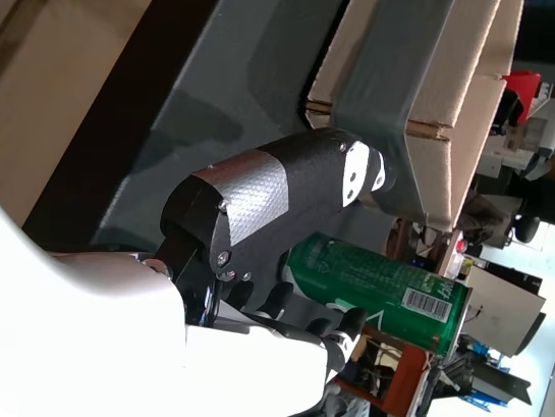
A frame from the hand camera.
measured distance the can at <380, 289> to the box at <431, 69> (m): 0.14
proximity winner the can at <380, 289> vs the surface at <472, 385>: can at <380, 289>
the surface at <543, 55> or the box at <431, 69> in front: box at <431, 69>
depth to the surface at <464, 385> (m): 1.80
